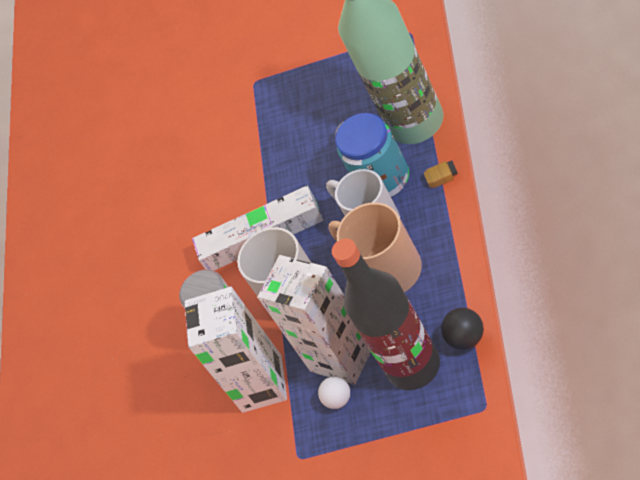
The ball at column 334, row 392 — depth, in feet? I'd say 7.0 ft.
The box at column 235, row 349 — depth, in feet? I'd say 6.8 ft.
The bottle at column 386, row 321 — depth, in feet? I'd say 6.5 ft.
